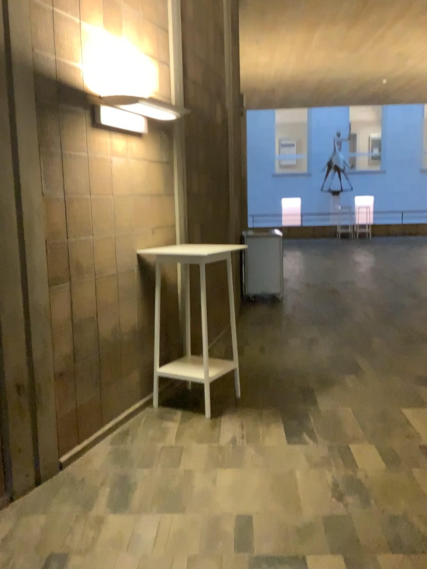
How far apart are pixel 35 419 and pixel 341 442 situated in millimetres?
1787

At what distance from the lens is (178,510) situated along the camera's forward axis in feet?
8.93

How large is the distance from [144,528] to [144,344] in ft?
5.46

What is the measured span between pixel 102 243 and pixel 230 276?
3.88 feet

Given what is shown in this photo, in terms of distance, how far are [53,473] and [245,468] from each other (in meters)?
1.06

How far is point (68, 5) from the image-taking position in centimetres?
311

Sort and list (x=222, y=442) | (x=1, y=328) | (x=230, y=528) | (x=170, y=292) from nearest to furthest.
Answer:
(x=230, y=528), (x=1, y=328), (x=222, y=442), (x=170, y=292)

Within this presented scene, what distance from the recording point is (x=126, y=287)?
382cm

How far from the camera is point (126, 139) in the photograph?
372cm

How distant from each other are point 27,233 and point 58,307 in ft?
1.68

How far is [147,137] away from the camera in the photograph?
157 inches

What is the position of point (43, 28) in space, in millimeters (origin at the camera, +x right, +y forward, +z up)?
(-904, 2914, 1361)

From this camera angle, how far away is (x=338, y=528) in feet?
8.33

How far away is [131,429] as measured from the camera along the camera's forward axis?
3690 millimetres

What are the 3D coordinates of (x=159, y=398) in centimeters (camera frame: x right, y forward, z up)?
(-40, 420, -86)

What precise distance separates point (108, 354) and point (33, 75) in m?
1.76

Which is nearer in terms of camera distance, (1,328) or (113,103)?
(1,328)

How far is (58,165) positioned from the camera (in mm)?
3103

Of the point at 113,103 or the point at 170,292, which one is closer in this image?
the point at 113,103

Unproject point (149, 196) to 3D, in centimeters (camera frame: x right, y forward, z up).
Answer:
(-48, 410, 65)

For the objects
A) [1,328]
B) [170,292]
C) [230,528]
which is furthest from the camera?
[170,292]

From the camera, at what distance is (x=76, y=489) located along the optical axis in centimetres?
294
